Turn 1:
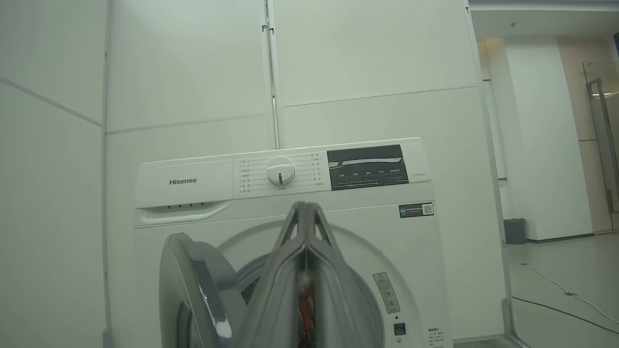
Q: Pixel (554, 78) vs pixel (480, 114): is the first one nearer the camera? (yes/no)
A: No.
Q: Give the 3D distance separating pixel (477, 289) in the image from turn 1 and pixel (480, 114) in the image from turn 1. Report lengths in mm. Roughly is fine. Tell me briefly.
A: Best guess: 782 millimetres.
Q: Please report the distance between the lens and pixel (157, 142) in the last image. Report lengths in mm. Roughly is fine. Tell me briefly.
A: Around 1126 millimetres.
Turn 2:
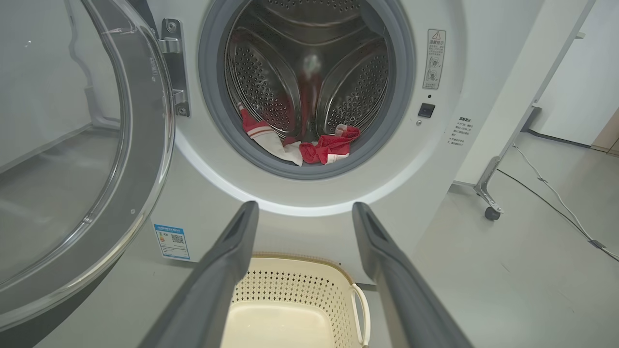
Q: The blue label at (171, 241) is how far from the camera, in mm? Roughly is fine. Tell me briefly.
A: I'd estimate 534 millimetres.
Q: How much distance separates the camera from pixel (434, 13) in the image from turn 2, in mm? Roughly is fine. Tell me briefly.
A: Somewhere near 306 millimetres.
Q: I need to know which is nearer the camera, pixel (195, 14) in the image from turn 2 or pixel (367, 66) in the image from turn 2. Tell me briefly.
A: Pixel (195, 14) in the image from turn 2 is closest.
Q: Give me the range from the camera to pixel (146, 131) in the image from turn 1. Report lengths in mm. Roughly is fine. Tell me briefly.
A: About 1135 millimetres.
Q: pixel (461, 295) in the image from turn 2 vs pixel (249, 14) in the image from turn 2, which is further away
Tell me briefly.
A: Pixel (461, 295) in the image from turn 2.
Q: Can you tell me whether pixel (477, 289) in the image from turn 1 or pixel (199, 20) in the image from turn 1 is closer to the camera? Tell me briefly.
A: I'd say pixel (477, 289) in the image from turn 1.
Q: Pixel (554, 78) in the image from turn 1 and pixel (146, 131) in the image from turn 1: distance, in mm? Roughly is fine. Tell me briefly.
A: About 3963 millimetres, straight-line.
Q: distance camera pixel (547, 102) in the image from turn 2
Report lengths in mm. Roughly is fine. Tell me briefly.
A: 2565 millimetres.
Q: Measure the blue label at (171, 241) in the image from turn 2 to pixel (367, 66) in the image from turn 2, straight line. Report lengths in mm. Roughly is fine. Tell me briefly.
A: About 547 millimetres apart.
